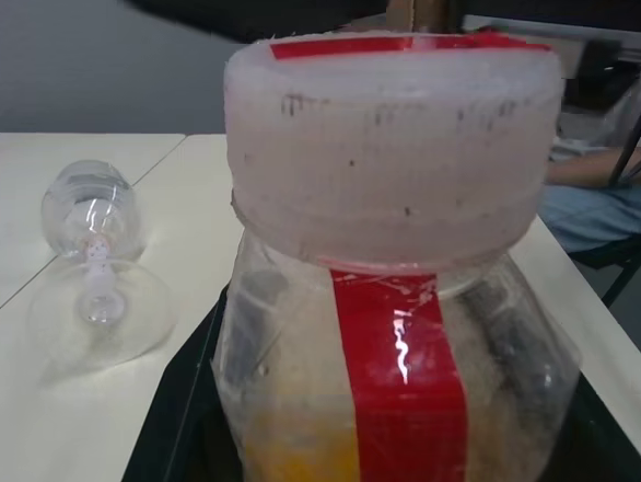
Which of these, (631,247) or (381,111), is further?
(631,247)

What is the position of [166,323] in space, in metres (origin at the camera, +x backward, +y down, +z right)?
(-0.271, 0.052, -0.096)

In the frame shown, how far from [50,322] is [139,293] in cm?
5.6

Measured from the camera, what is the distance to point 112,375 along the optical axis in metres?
0.239

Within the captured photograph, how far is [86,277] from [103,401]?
0.395ft

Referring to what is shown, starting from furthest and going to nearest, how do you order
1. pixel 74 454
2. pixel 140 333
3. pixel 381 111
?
pixel 140 333 → pixel 74 454 → pixel 381 111

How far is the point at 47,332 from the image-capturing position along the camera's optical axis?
0.268m

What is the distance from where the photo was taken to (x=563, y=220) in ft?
3.159

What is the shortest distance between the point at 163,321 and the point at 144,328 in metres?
0.012

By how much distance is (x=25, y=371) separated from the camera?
0.795 feet

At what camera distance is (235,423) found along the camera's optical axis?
63mm

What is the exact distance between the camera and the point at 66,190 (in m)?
0.298

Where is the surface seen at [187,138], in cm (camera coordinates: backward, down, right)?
(-61.4, -14.6, -18.9)

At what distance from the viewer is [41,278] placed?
0.315 m

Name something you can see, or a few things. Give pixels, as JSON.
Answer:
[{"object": "table", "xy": [566, 293]}]

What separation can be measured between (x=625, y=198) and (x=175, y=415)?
1108 millimetres

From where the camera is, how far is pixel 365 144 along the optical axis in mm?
65

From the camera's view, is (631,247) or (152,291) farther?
(631,247)
